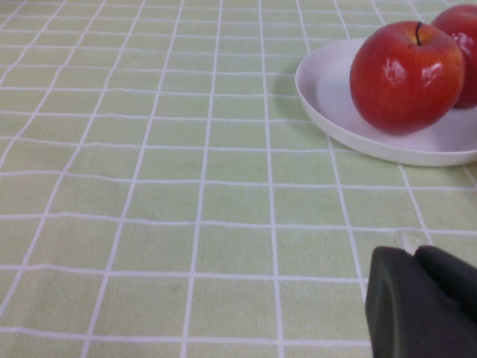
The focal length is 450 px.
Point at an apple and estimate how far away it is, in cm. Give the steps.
Pixel: (408, 72)
Edge pixels: (357, 53), (455, 102)
Apparent span = sqrt((455 - 357)**2 + (102 - 53)**2) = 110 px
True span ~ 7.8 cm
Distance = focal length * true span / apparent span = 450 * 7.8 / 110 = 31.9 cm
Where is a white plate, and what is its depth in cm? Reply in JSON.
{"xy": [446, 143], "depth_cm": 35.1}
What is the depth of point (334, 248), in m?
0.273
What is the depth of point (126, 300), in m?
0.246
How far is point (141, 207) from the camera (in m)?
0.300
